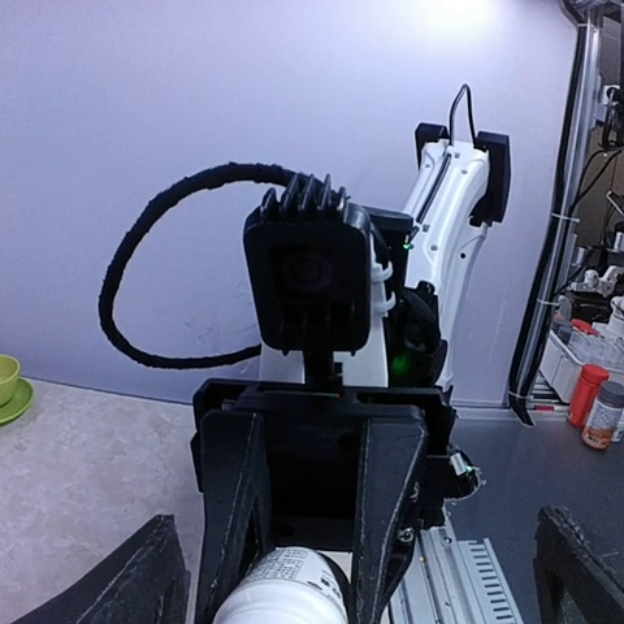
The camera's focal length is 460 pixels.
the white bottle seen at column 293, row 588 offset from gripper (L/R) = Left by 1.6 centimetres.
